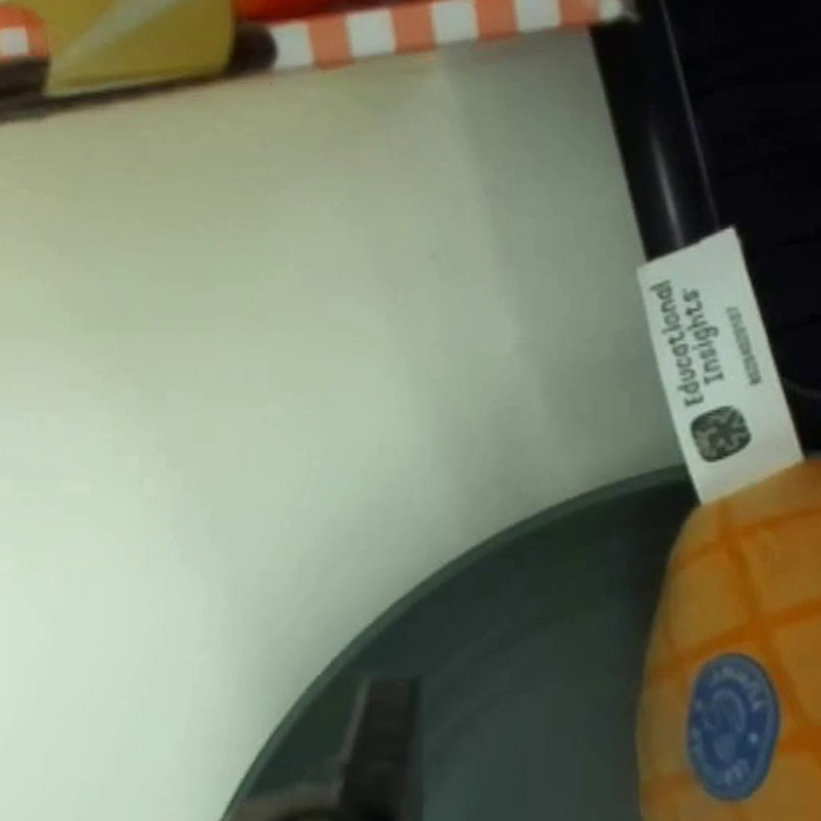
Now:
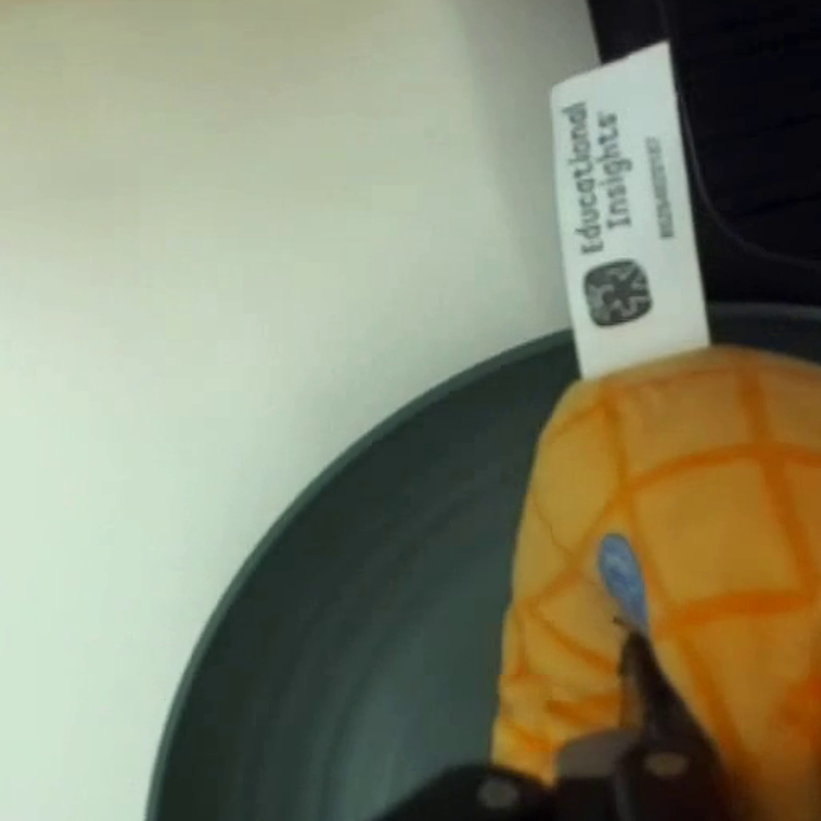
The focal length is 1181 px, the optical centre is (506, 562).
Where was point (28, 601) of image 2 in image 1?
[22, 772]
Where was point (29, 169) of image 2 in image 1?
[3, 311]
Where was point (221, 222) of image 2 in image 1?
[216, 361]
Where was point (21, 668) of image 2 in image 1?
out of view
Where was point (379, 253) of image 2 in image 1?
[388, 388]
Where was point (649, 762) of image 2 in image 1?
on the gripper
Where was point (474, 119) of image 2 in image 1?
[485, 244]
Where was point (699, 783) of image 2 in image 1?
on the gripper
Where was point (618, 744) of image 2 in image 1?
on the gripper
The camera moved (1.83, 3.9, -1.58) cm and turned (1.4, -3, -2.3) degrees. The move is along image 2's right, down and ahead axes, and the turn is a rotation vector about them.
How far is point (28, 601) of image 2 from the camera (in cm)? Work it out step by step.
Match in image 1: (22, 772)
Lens distortion: small
With the camera's turn undone = (22, 772) rotated by (-1.4, 3, 2.3) degrees = (82, 779)
Shift in y = 779 - 601 = 178 px
Pixels from centre = 779 - 562 = 217 px
Depth = (focal length * move down - pixels from centre * move ahead) / shift = (1181 * 3.9 - 217 * (-1.58)) / 178 = (4605.9 - (-342.86)) / 178 = 4948.76 / 178 = 27.8 cm
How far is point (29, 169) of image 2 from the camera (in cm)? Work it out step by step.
Match in image 1: (3, 311)
Lens distortion: small
With the camera's turn undone = (3, 311) rotated by (-1.4, 3, 2.3) degrees = (86, 328)
Shift in y = 328 - 169 = 159 px
Pixels from centre = 328 - 562 = -234 px
Depth = (focal length * move down - pixels from centre * move ahead) / shift = (1181 * 3.9 - (-234) * (-1.58)) / 159 = (4605.9 - 369.72) / 159 = 4236.18 / 159 = 26.6 cm
